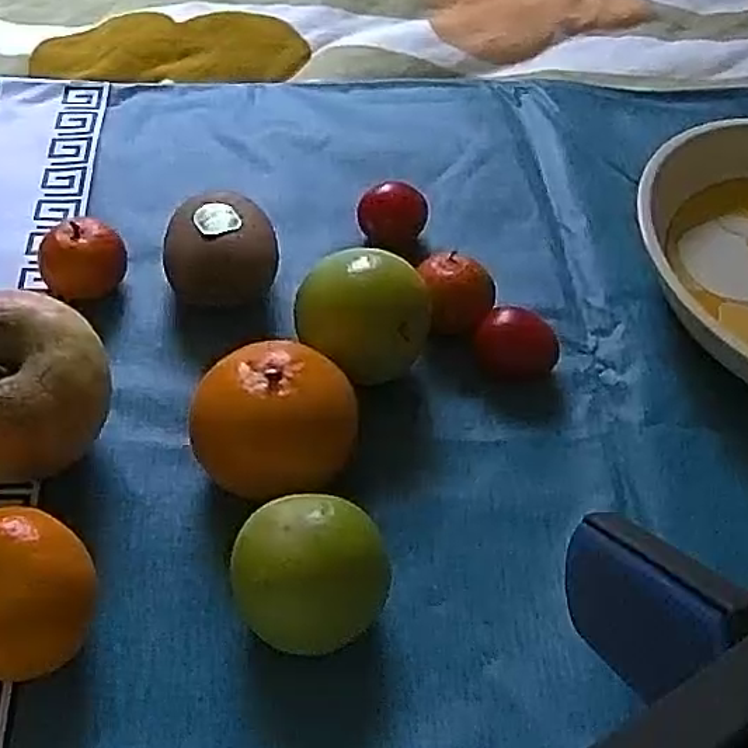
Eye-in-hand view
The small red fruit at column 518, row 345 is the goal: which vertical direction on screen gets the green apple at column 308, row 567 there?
Up.
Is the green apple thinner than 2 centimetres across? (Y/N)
N.
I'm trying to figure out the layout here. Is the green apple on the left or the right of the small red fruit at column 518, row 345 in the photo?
Left.
